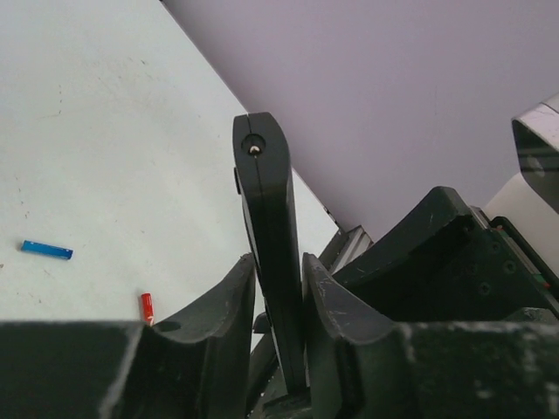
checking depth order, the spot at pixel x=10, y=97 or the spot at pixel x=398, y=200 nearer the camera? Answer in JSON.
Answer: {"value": "spot at pixel x=10, y=97"}
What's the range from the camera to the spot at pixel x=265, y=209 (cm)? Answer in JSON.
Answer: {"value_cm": 8}
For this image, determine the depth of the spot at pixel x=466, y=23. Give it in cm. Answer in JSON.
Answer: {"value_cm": 55}
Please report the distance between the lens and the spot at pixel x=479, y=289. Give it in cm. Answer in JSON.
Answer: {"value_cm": 15}
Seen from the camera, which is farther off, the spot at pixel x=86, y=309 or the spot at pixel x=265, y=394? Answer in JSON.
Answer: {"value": "spot at pixel x=265, y=394"}
